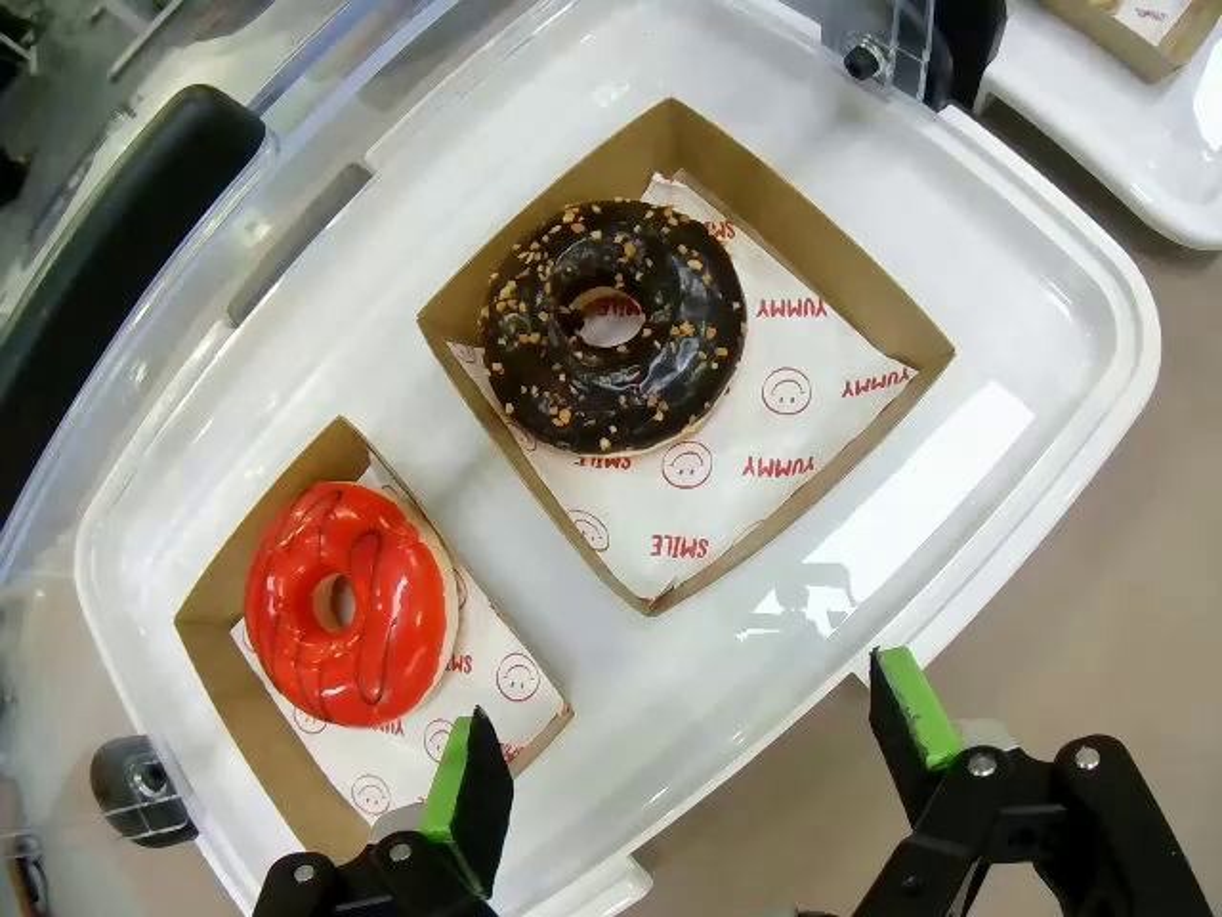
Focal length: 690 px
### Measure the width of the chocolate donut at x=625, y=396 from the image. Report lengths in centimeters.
Around 9cm across.

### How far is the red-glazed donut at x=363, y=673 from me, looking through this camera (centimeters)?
Depth: 23cm.

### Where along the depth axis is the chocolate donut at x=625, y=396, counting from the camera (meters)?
It's about 0.22m away.

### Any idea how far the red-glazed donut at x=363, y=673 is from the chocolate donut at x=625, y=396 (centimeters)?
I'd say 13cm.

